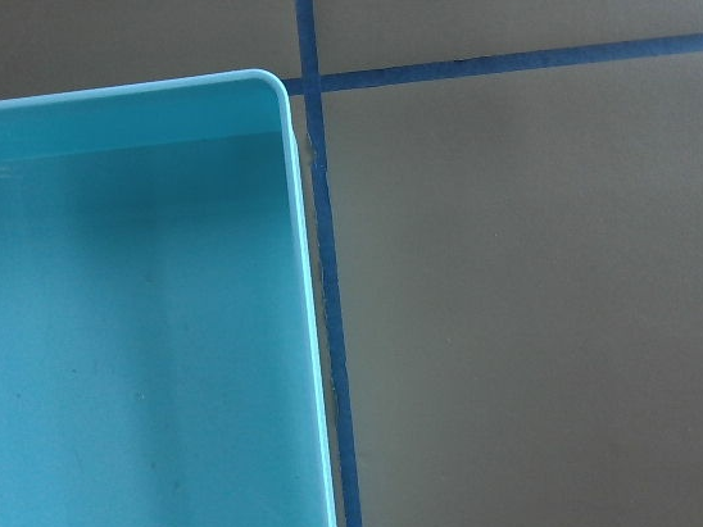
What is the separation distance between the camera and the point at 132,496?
0.372 m

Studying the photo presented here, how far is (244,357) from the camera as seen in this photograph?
364mm

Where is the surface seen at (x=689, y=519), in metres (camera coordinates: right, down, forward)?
(0.205, 0.156, 0.367)

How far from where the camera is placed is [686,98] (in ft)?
1.136

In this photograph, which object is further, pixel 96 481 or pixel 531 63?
pixel 96 481

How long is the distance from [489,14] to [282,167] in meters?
0.151

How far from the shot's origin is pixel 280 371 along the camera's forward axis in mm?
364

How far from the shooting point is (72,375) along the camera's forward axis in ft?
1.205

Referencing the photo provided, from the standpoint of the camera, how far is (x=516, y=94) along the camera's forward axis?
1.144ft

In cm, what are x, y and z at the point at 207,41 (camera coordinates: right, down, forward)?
(-8.7, -13.3, 35.0)

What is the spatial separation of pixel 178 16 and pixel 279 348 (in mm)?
209

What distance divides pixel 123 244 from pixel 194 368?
87 millimetres

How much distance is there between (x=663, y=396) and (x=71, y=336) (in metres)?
0.362

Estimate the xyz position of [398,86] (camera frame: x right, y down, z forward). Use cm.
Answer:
(2.8, -10.5, 35.0)

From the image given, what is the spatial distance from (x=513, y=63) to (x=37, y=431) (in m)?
0.368

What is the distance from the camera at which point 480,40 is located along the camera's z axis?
1.137ft

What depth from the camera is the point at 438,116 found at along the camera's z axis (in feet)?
1.151

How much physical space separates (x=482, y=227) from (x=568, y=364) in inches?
3.85

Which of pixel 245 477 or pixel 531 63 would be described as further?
pixel 245 477

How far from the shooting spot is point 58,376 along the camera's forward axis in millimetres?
368
